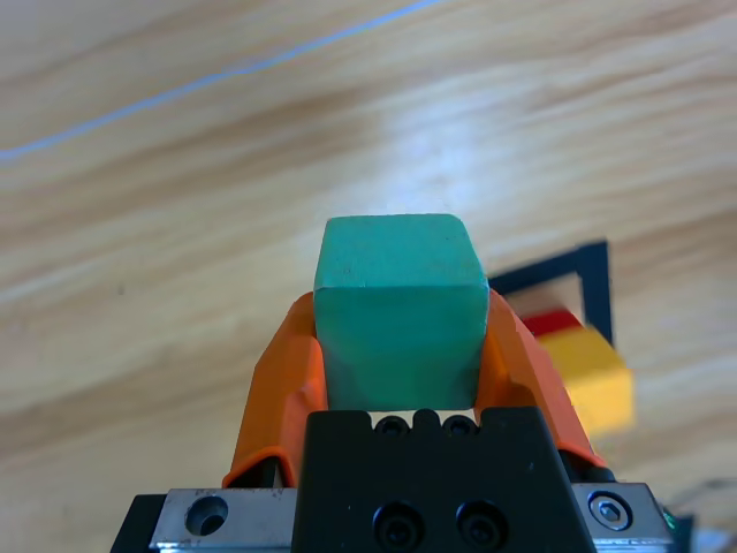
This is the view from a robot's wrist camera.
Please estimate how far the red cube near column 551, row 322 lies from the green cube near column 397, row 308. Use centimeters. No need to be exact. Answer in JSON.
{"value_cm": 21}
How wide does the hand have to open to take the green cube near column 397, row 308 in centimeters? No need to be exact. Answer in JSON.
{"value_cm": 4}
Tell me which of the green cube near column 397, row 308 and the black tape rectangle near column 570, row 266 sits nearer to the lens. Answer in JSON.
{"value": "green cube"}
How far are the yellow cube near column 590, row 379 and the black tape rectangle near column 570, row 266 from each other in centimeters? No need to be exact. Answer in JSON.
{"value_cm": 8}
